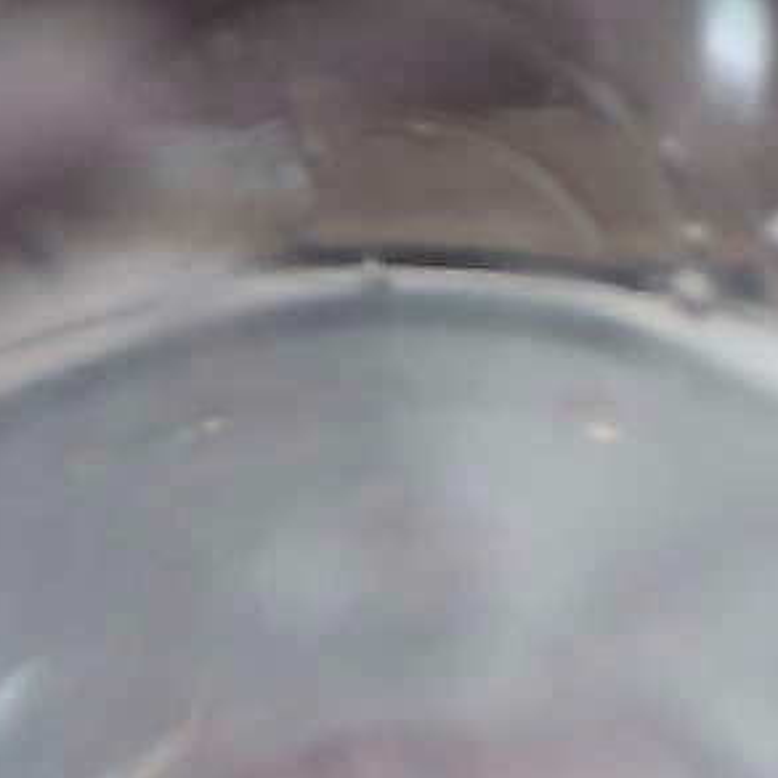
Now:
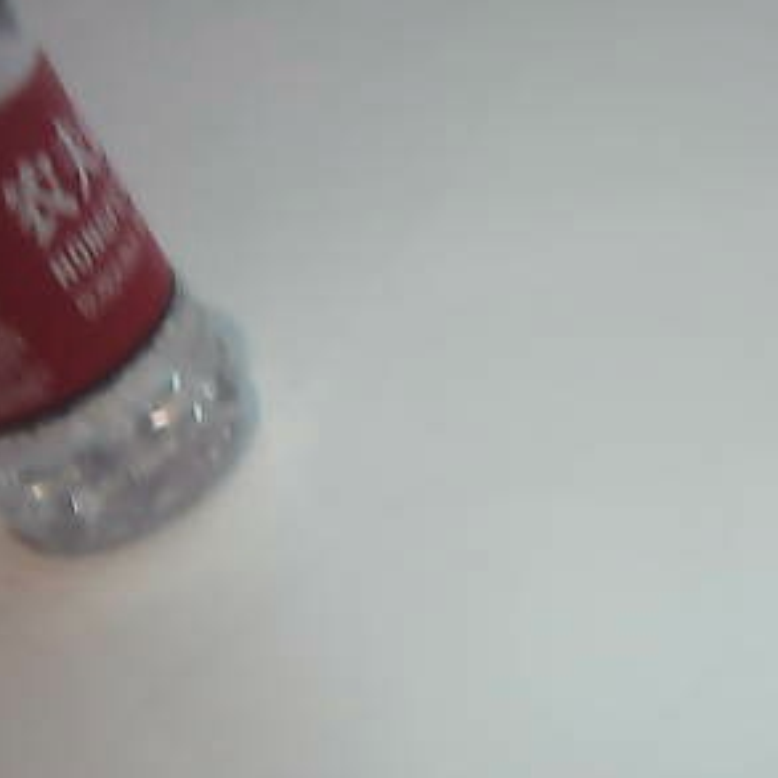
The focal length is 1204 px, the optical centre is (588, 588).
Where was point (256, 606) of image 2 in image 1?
out of view
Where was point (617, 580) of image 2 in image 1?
out of view
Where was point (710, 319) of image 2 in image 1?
out of view
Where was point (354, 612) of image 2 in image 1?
out of view
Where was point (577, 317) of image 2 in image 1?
out of view
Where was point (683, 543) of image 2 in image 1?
out of view
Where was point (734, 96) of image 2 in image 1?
out of view
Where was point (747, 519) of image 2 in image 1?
out of view
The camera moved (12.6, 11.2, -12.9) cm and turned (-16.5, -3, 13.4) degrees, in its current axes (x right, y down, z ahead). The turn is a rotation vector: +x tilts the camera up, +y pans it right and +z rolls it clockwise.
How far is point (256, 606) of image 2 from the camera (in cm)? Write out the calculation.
In image 1: out of view, so can't triangulate
Depth by eye ≈ 24.1 cm
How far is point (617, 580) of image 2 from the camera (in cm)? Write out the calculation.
In image 1: out of view, so can't triangulate
Depth by eye ≈ 22.0 cm
